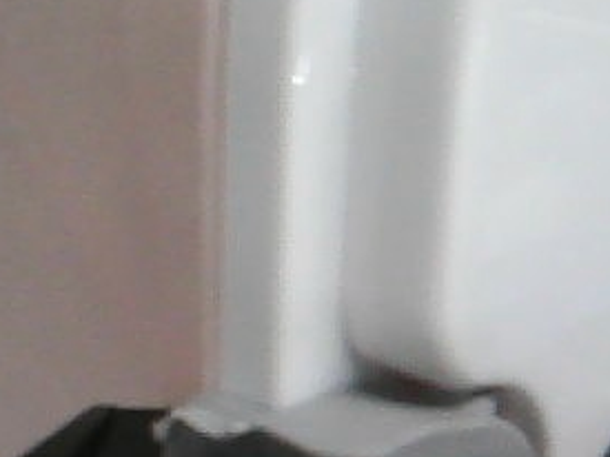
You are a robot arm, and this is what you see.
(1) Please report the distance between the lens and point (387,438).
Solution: ~8.7 cm
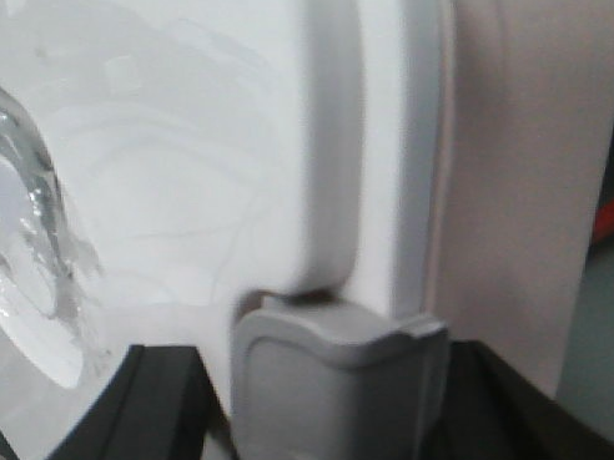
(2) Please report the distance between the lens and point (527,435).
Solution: ~8.2 cm
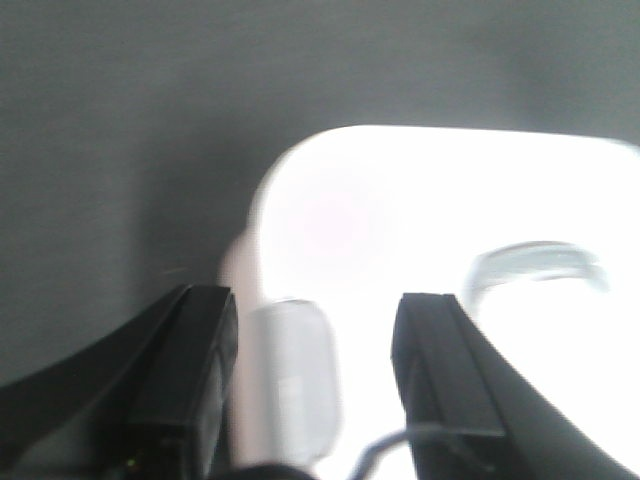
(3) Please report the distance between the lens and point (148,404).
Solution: ~7.8 cm
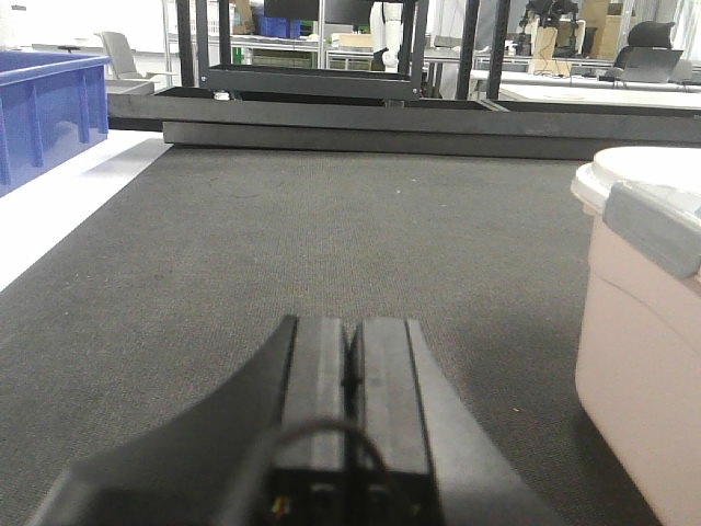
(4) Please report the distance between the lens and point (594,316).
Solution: ~30.4 cm
